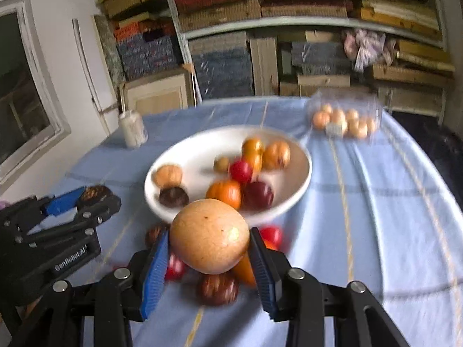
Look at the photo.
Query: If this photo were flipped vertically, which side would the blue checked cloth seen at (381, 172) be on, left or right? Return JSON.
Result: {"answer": "right"}
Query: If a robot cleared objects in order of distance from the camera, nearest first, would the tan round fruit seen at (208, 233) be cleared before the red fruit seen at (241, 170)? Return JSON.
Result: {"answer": "yes"}
